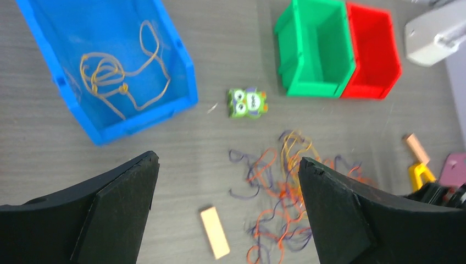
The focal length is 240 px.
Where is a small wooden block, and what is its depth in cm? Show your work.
Pixel: (411, 140)
Opposite edges: (408, 135), (427, 163)
Size in pixels = √((427 − 408)² + (163 − 135)²) = 34 px
Real size ≈ 8.0 cm
Depth = focal length × real size ÷ size in pixels = 240 × 8.0 ÷ 34 = 56.5 cm
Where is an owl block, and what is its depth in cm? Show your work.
Pixel: (248, 105)
Opposite edges: (228, 103), (265, 102)
Size in pixels = √((265 − 228)² + (103 − 102)²) = 37 px
Real size ≈ 6.7 cm
Depth = focal length × real size ÷ size in pixels = 240 × 6.7 ÷ 37 = 43.5 cm
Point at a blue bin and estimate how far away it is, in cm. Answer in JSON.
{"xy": [78, 27], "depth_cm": 36.8}
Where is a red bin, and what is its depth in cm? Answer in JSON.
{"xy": [377, 71], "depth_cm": 52.3}
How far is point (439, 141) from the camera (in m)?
0.59
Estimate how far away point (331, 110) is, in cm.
50.1
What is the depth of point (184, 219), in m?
0.37
